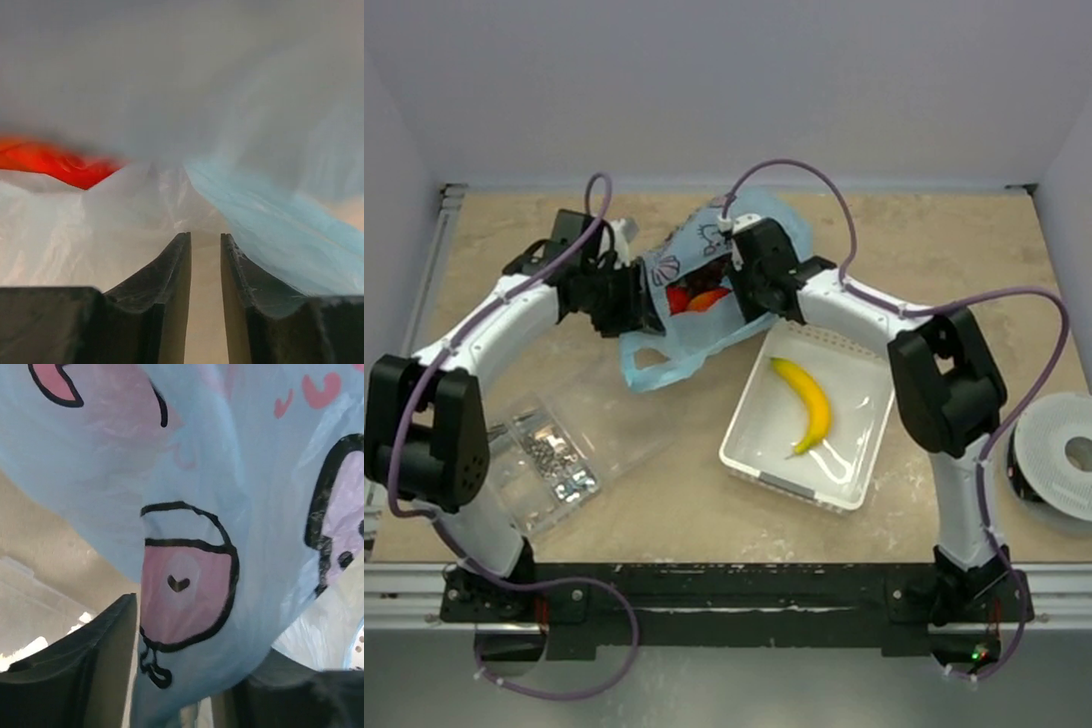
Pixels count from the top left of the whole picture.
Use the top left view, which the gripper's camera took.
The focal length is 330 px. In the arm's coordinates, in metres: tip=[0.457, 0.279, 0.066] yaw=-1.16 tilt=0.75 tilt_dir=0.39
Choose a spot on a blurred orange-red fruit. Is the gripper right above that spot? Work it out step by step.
Blurred orange-red fruit: pixel (44, 161)
Going straight down, the gripper lands at: (204, 229)
Error right in the image ≈ -0.088 m
Error up in the image ≈ 0.036 m
Image right, in the arm's axes = (cos(yaw), sin(yaw)) = (cos(-1.16), sin(-1.16)) = (0.399, -0.917)
Image up, in the arm's axes = (-sin(yaw), cos(yaw)) = (0.917, 0.399)
Move = error right × image right + error up × image up = -0.088 × (0.399, -0.917) + 0.036 × (0.917, 0.399) = (-0.002, 0.095) m
New position = tip + move = (0.457, 0.279) + (-0.002, 0.095) = (0.455, 0.374) m
Distance to move = √((-0.002)² + 0.095²) = 0.095 m
Lined up (within 0.02 m)? 0.095 ≥ 0.02, so no
